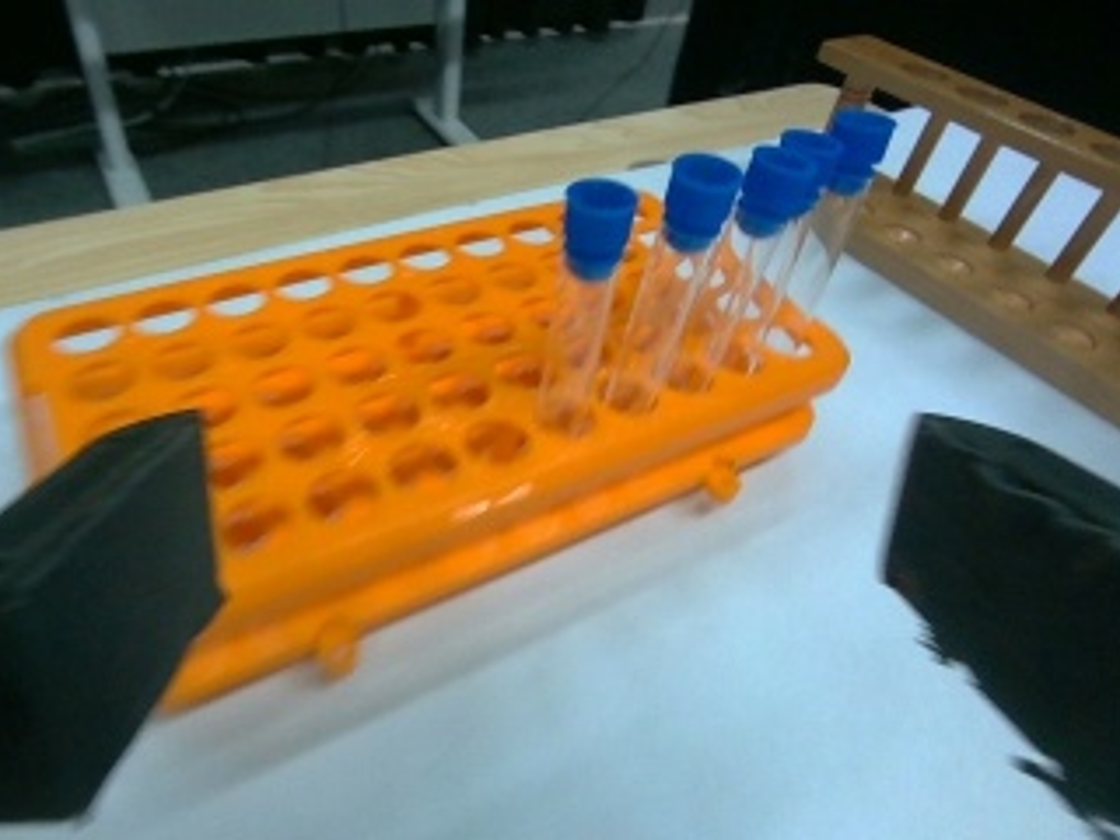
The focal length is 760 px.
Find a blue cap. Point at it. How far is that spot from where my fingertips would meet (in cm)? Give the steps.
Where the fingertips would meet: pixel (544, 471), depth: about 11.4 cm
Blue cap: pixel (600, 201), depth: about 17.3 cm
Ahead = object depth - fingertip depth = 17.3 - 11.4 = 5.9 cm
Right of the fingertips: about 1.8 cm
Down from the fingertips: about -5.8 cm
Distance = sqrt(ahead^2 + right^2 + down^2) = sqrt(5.9^2 + 1.8^2 + (-5.8)^2) = 8.5 cm
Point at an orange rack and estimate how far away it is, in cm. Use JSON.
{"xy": [348, 355], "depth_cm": 23.1}
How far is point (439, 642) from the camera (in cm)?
21.8
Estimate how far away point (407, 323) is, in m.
0.24
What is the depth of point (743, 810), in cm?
19.2
